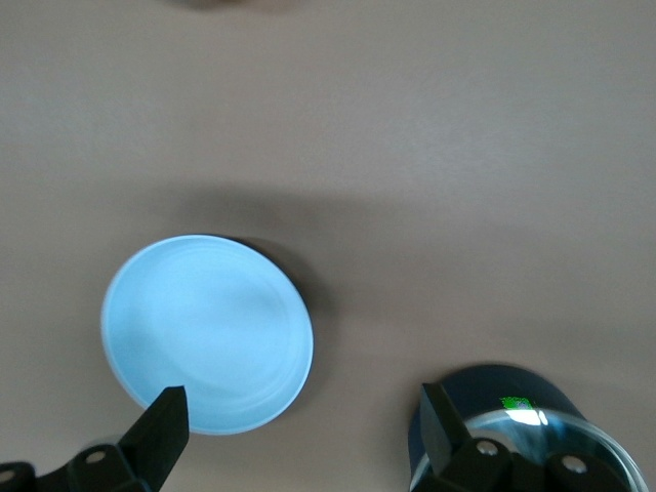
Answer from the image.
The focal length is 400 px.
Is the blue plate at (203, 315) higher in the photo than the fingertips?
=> Yes
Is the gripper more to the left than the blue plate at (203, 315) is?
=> No
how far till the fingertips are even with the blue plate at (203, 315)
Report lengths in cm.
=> 21.2 centimeters
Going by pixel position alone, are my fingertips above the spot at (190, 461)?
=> Yes
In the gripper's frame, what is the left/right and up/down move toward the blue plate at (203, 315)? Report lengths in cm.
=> 10.8 centimeters to the left, 2.9 centimeters down
